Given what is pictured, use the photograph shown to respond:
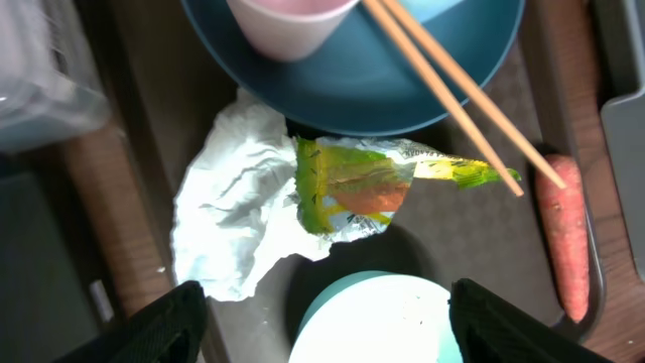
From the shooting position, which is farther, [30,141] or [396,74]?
[396,74]

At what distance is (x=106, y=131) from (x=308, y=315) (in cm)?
17.2

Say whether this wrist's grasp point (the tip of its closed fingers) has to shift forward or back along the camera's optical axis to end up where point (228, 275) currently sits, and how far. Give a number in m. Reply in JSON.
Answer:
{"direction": "forward", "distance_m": 0.104}

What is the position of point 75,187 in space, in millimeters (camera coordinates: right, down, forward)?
(-152, 3, 198)

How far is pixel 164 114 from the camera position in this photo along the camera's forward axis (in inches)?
8.06

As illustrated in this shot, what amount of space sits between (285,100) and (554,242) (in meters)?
0.224

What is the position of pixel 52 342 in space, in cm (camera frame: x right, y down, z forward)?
(-14.7, 8.7, 17.5)

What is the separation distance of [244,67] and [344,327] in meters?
0.179

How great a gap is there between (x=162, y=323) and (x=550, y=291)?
11.58 inches

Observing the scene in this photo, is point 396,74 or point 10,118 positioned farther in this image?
point 396,74

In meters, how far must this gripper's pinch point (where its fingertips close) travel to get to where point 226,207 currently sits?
0.125

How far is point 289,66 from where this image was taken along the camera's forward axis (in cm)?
21.3

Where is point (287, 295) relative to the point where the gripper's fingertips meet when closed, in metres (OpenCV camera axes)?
(-0.024, 0.044, 0.127)

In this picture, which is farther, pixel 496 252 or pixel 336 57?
pixel 496 252

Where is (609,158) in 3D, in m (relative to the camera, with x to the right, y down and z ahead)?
(0.238, -0.019, 0.272)

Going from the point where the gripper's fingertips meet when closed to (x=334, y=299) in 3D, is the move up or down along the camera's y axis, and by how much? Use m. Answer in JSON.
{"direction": "down", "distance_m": 0.033}

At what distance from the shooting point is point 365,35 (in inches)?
8.80

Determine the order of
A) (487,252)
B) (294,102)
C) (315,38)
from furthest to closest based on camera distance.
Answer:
(487,252) > (294,102) > (315,38)

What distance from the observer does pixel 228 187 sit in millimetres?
204

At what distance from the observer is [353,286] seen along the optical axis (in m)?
0.186

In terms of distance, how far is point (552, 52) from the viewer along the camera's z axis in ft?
0.818

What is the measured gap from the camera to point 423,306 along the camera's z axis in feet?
0.733

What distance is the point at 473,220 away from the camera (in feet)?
0.806

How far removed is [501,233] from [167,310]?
246 millimetres

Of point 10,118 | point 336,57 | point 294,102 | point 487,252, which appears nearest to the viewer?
point 10,118

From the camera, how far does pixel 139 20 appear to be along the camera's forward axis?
20.0 cm
